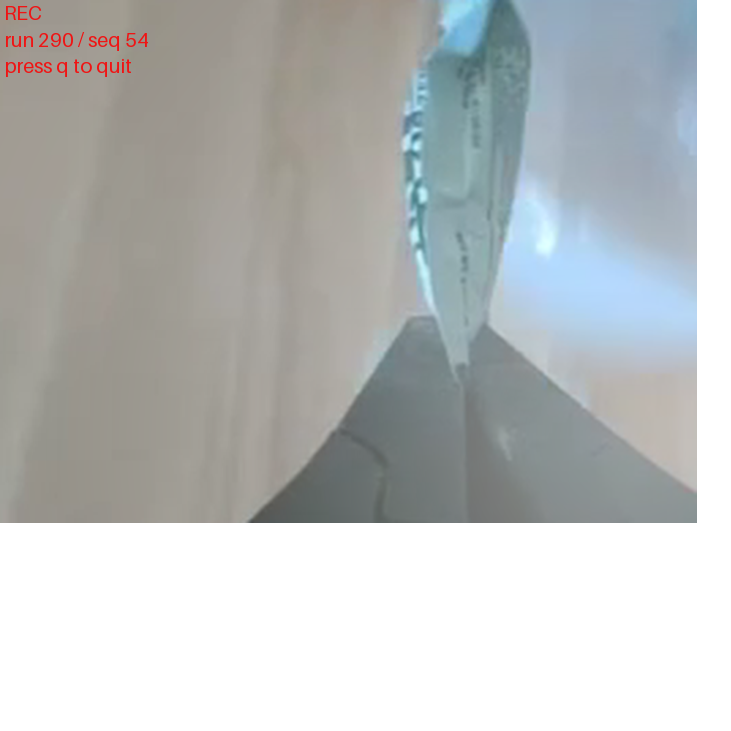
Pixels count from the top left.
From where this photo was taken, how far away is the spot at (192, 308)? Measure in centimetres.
24.6 centimeters
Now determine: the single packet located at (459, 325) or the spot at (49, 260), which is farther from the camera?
the spot at (49, 260)
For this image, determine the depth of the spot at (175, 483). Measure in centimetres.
23.2 centimeters
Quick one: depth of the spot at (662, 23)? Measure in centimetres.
26.7 centimeters
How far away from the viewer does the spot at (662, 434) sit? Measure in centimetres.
23.1 centimeters
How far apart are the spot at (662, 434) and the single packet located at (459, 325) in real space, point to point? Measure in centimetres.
15.6 centimeters
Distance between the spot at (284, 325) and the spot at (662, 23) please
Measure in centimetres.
14.9 centimeters
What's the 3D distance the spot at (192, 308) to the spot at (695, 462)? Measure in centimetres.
14.0 centimeters
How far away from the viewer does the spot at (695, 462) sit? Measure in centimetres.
22.9 centimeters
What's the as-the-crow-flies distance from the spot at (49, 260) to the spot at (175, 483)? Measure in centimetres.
7.2 centimeters
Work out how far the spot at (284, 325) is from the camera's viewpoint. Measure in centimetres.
24.4 centimeters
